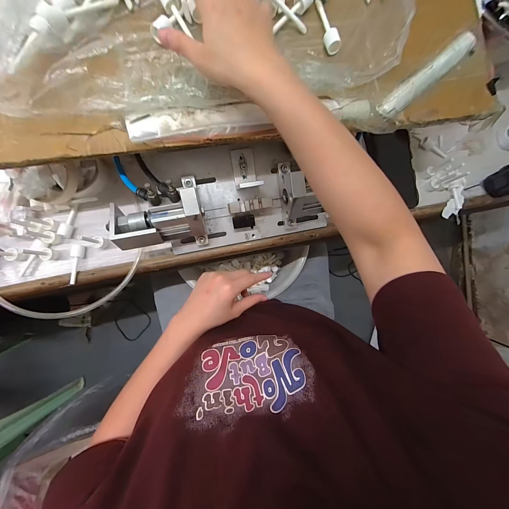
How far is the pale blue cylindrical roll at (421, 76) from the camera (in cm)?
30.7
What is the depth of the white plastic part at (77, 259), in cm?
37.6
